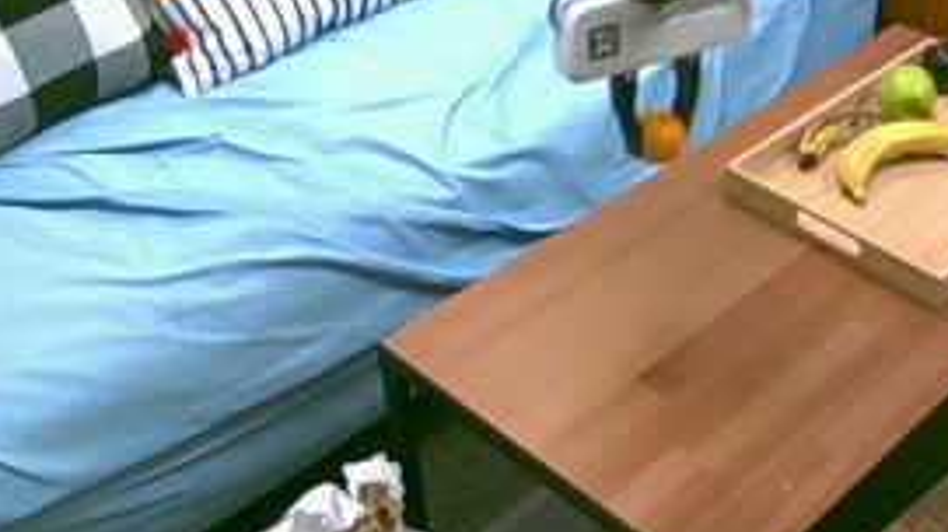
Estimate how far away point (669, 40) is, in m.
1.281
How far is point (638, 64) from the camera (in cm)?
127.6
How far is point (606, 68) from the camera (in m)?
1.259
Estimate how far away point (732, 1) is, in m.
1.300
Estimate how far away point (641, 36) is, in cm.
126.4
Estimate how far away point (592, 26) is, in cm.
123.3
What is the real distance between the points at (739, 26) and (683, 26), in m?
0.062
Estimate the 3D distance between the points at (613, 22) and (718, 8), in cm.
10.9
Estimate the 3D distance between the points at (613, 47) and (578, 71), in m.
0.039
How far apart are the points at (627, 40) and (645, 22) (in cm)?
2.3
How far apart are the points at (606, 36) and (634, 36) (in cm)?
2.9
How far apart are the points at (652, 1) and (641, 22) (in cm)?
2.5
